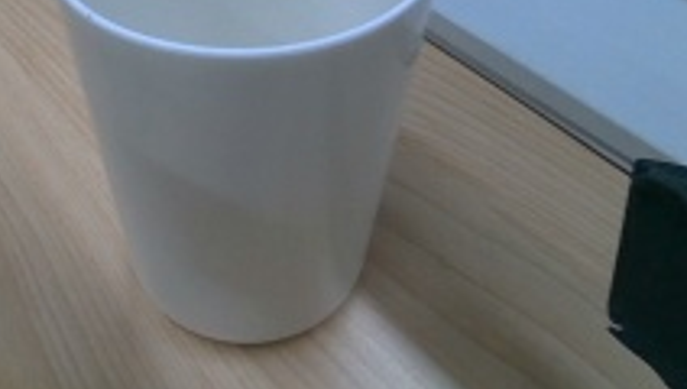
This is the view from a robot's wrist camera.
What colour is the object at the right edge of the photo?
It is very dark, close to black with a slight greenish tint.
Camera-to-upright white plastic cup seen at (x=251, y=85) range? Answer in inches. Reply in plain English.
About 4 inches.
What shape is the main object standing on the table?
It is roughly cylindrical, narrowing slightly toward the bottom.
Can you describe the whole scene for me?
A plain white cup stands upright on a light wood-grain surface, with its top cut off by the upper edge of the photo. A pale, flat area with a grey edge fills the upper right corner. A dark object, probably part of the gripper, pokes in from the right.
